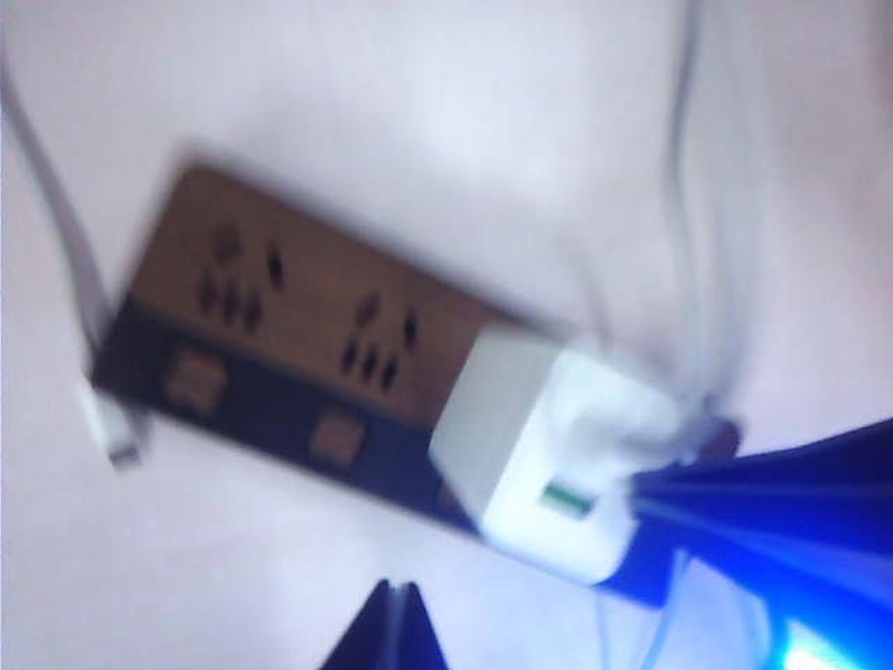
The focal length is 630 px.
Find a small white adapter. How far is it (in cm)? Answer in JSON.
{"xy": [547, 426], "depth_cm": 12.6}
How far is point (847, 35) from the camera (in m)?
0.246
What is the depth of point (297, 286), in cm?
17.8
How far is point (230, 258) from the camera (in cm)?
17.3
